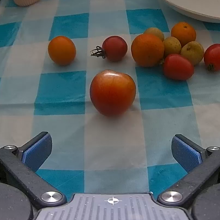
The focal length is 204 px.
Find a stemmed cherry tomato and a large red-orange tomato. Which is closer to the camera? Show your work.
Stemmed cherry tomato: at (114, 48), depth ≈ 22.3 cm
Large red-orange tomato: at (113, 92), depth ≈ 17.5 cm
Depths: 17.5 < 22.3
Closer: large red-orange tomato
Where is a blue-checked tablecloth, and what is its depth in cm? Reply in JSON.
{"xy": [64, 96], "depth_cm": 21.4}
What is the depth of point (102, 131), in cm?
19.0
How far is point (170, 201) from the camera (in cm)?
5.8
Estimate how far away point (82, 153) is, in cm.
17.9
